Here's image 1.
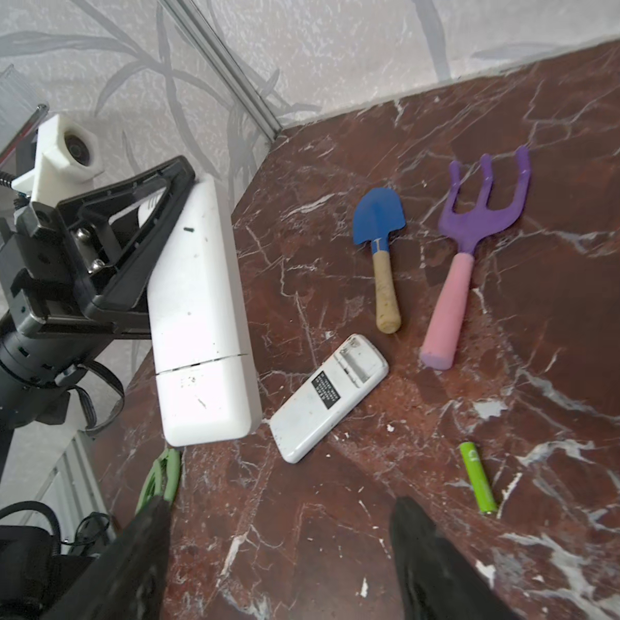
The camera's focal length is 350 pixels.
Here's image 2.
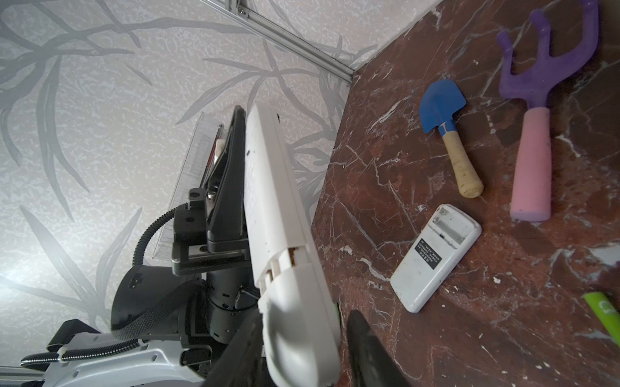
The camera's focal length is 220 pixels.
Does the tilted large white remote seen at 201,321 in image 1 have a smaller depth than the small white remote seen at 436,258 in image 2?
Yes.
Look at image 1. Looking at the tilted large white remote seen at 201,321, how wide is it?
Roughly 5.3 centimetres.
